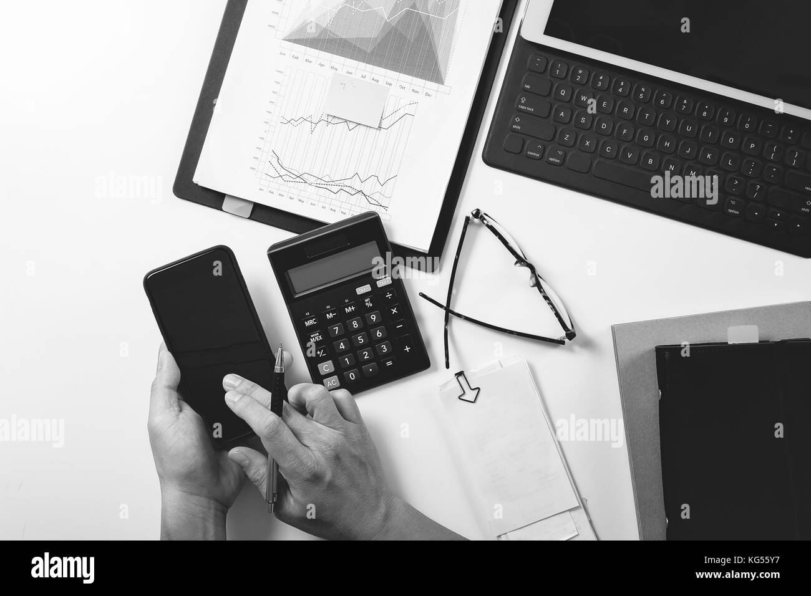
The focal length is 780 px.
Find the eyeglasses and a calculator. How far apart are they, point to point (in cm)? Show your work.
Eyeglasses: pixel (518, 263), depth ≈ 62.3 cm
Calculator: pixel (349, 306), depth ≈ 61.5 cm
Gap in the image plane ≈ 13.9 cm
Depth gap = 62.3 − 61.5 = 0.8 cm
Total distance = √(gap in the image plane² + depth gap²) = √(13.9² + 0.8²) = 13.9 cm
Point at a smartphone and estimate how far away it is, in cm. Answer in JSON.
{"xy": [210, 335], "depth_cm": 60.7}
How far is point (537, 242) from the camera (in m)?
0.631
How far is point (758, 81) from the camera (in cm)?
59.2
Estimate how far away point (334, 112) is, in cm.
61.7
